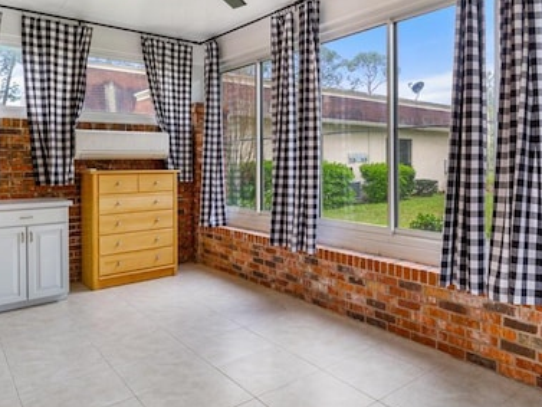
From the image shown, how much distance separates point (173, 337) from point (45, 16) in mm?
3335

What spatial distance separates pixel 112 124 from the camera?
16.3ft

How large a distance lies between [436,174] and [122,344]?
2450 mm

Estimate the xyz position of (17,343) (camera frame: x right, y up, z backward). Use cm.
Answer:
(-169, -94, -338)

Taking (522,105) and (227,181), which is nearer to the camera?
(522,105)

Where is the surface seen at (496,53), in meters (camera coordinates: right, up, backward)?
(1.36, 0.90, -2.39)

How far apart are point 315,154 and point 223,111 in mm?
2053

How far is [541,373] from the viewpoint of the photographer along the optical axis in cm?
221

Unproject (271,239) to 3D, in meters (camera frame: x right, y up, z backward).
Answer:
(0.02, -0.31, -3.94)

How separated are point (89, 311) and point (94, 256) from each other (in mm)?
742

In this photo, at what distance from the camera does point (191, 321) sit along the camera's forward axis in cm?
359

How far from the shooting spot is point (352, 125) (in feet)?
11.7

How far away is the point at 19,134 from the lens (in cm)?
456

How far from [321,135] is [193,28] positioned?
6.94ft

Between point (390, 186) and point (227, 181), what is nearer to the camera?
point (390, 186)

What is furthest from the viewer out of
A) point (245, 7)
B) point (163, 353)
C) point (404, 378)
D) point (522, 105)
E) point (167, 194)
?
point (167, 194)

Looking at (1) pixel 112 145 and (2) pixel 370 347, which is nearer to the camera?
(2) pixel 370 347

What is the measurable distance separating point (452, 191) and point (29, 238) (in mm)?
3547

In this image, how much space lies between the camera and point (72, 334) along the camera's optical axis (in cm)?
348

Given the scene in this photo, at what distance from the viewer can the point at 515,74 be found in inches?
84.0

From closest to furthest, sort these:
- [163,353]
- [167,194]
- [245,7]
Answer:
[163,353]
[245,7]
[167,194]

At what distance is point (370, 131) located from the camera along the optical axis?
338 cm

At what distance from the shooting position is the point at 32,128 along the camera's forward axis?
451 centimetres
